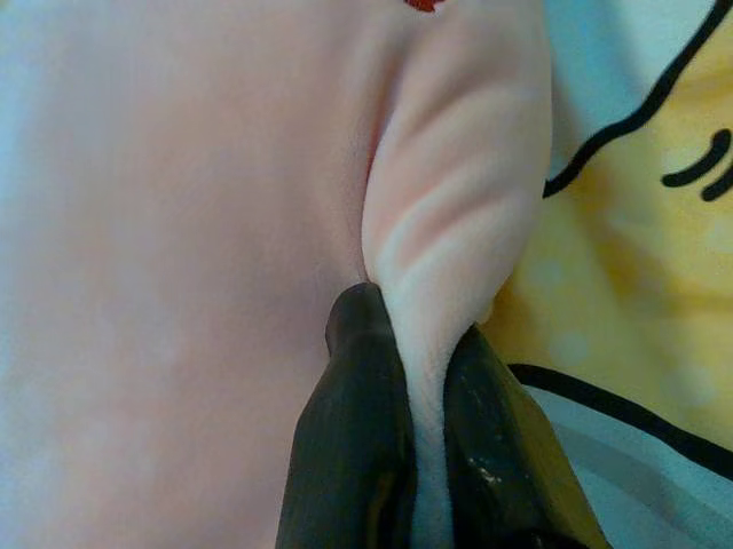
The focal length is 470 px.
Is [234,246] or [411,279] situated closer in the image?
[411,279]

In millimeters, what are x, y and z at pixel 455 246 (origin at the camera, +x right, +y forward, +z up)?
(15, 76, 4)

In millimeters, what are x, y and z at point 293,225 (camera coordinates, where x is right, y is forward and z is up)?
(-16, 102, 10)

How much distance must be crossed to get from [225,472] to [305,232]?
0.181 ft

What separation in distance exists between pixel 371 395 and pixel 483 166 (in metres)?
0.046

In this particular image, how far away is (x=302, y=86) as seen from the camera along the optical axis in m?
0.101

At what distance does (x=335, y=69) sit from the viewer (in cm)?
9.8

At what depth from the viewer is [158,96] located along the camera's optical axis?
0.109 meters

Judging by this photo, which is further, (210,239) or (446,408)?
(210,239)

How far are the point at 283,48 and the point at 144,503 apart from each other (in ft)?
0.343

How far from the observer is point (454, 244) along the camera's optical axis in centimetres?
7.6

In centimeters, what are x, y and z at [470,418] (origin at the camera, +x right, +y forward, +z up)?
(1.4, 6.1, -1.9)

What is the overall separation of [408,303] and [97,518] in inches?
3.52

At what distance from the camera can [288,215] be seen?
4.03 inches

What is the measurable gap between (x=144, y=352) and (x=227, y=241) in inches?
1.24

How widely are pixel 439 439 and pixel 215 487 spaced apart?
0.202 feet

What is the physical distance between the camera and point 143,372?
105 millimetres

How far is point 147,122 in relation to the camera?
0.357 feet

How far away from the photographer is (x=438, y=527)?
0.062 meters

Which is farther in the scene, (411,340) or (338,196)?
(338,196)

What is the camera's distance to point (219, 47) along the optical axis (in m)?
0.106
